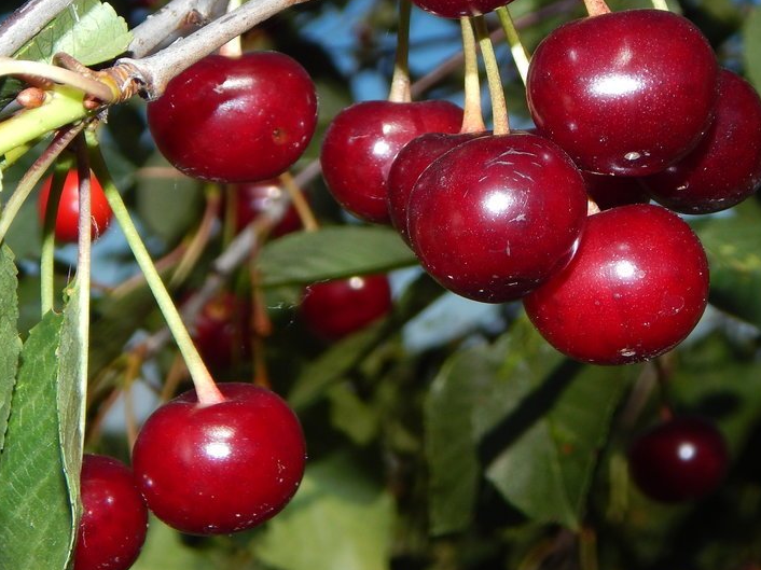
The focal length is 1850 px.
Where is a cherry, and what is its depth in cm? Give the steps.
Pixel: (623, 89)
Endpoints: (528, 97), (717, 83)
Size in the image = √((717 − 528)² + (97 − 83)²) = 190 px
True size ≈ 2.0 cm
Distance from the camera = focal length × true size / size in the image = 1850 × 2.0 / 190 = 19.5 cm
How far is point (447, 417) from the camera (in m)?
0.397
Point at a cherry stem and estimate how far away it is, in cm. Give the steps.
Pixel: (157, 291)
Endpoints: (93, 154), (212, 402)
Size in the image = √((212 − 93)² + (402 − 154)²) = 275 px
True size ≈ 3.3 cm
Distance from the camera = focal length × true size / size in the image = 1850 × 3.3 / 275 = 22.2 cm
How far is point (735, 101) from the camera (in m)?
0.217
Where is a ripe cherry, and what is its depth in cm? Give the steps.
Pixel: (625, 288)
Endpoints: (545, 339), (697, 239)
Size in the image = √((697 − 545)² + (339 − 239)²) = 182 px
True size ≈ 2.1 cm
Distance from the camera = focal length × true size / size in the image = 1850 × 2.1 / 182 = 21.3 cm
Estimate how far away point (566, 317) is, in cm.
21.3
